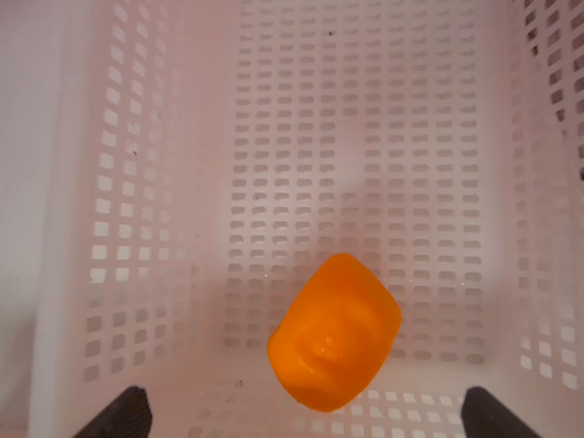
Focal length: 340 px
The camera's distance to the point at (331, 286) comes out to 172mm.
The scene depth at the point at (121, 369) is 177mm.
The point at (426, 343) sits 217mm from the camera.
